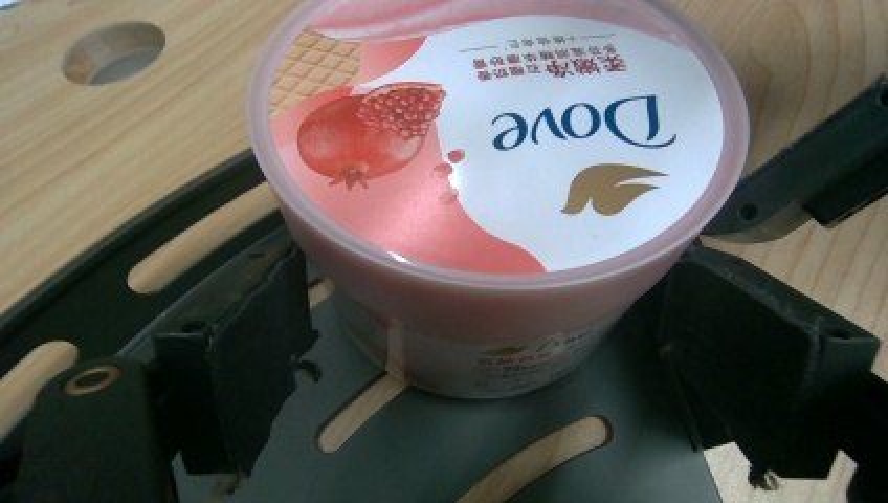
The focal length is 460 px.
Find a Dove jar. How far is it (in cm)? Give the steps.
Pixel: (501, 141)
Edge pixels: (279, 199), (725, 199)
Apparent size = 725 - 279 = 446 px
Real size ≈ 6.6 cm
Depth = focal length · real size / apparent size = 460 · 6.6 / 446 = 6.8 cm
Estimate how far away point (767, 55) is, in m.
0.20
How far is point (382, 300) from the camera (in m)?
0.07
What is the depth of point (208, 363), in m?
0.06
